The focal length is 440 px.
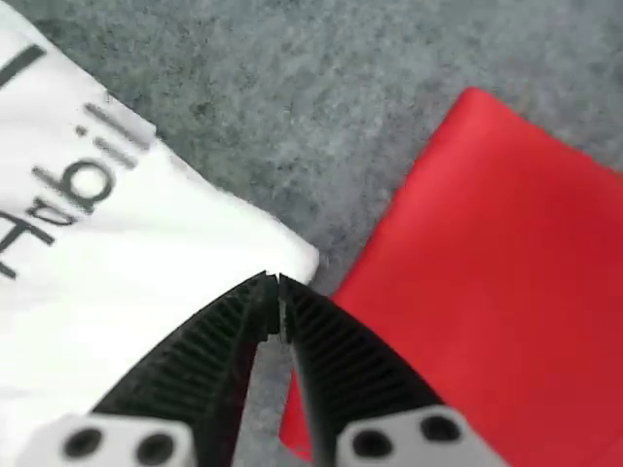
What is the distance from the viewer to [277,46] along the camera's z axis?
138 mm

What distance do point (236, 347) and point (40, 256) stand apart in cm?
7.8

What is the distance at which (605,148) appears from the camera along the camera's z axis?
16.1 cm

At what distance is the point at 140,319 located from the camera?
0.480ft

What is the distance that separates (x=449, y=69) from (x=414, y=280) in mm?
72

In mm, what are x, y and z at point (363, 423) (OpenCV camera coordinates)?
(10, 34, 76)

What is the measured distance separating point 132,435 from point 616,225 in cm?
16.1

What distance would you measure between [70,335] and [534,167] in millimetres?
162

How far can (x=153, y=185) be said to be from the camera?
13.6cm

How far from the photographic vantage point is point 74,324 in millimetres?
146

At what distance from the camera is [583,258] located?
0.512ft

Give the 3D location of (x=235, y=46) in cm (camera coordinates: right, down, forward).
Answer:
(-2.2, -5.6, 13.8)

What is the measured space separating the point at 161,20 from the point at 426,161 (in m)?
0.094

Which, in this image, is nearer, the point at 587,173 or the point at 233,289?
the point at 233,289

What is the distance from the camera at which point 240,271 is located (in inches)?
5.66

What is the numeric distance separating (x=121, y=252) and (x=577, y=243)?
0.503ft

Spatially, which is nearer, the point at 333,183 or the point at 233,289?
the point at 233,289

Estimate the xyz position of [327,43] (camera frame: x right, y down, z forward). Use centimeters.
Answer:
(0.7, -5.8, 13.9)

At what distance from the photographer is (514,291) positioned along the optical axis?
0.159 metres

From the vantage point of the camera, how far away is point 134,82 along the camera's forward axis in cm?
13.9

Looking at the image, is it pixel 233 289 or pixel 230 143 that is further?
pixel 230 143
